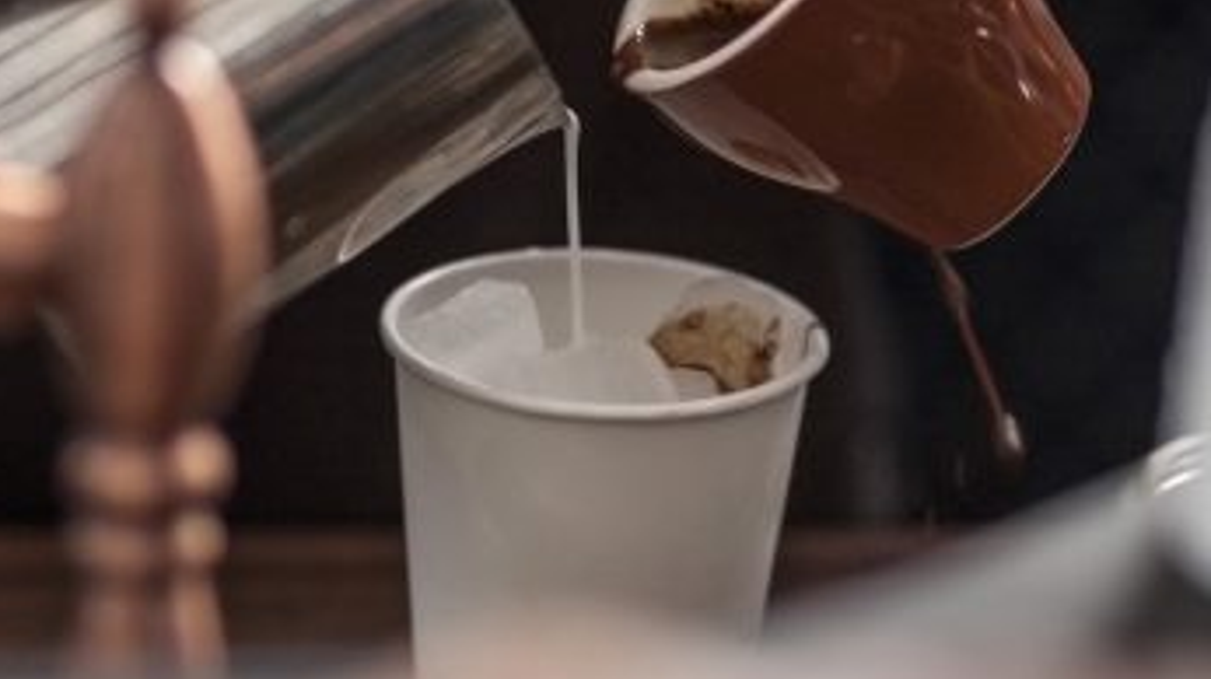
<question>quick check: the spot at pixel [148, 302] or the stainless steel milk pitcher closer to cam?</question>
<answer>the spot at pixel [148, 302]</answer>
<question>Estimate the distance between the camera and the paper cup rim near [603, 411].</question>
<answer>91.1 cm</answer>
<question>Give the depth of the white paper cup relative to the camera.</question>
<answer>91.6 cm</answer>
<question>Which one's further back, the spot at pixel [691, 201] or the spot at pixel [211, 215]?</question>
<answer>the spot at pixel [691, 201]</answer>
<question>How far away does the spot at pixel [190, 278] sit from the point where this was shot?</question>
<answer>59.1 cm</answer>
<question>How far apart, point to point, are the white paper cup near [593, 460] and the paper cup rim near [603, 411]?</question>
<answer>1.1 cm</answer>
